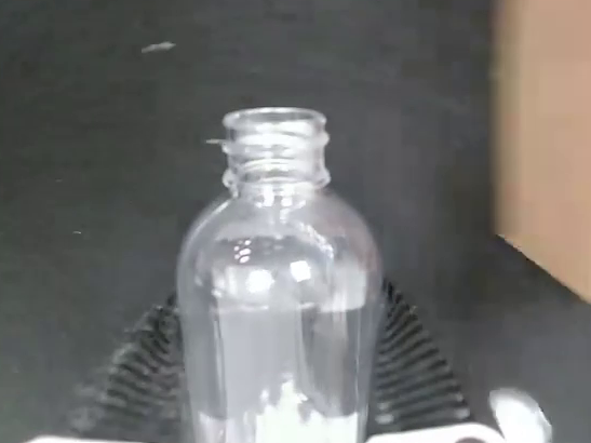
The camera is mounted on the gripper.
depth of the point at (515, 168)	14.0 cm.
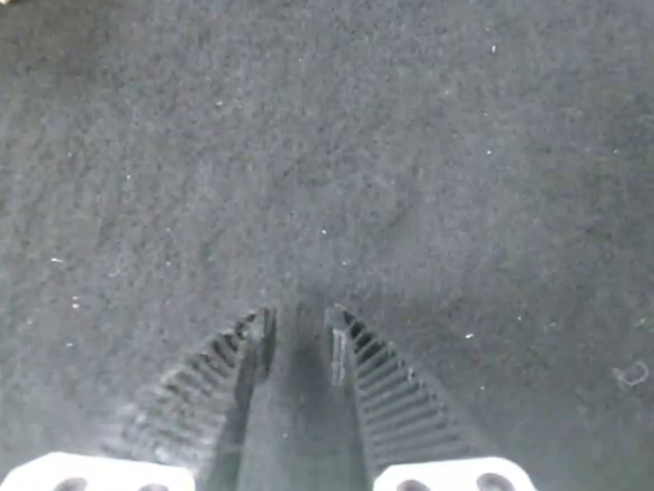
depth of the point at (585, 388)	14.1 cm.
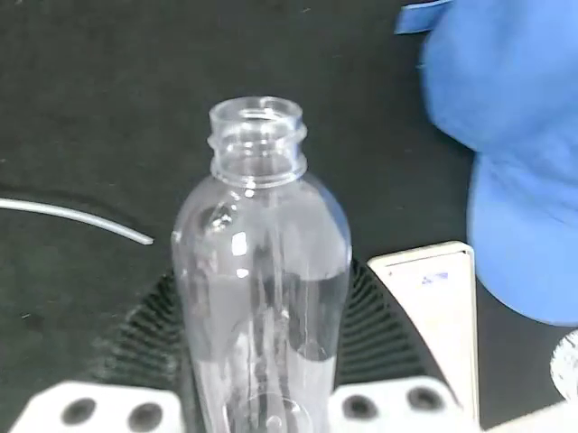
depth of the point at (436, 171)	26.9 cm.
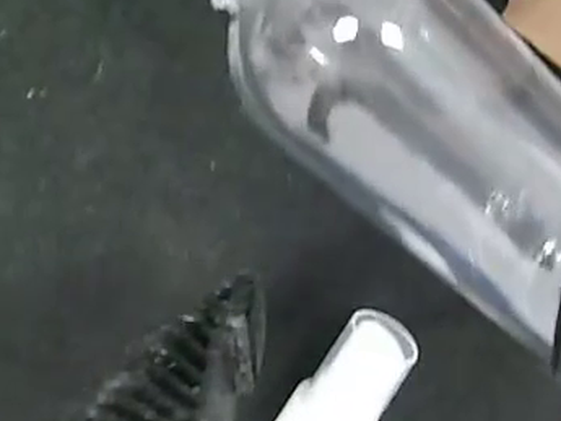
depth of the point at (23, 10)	14.3 cm.
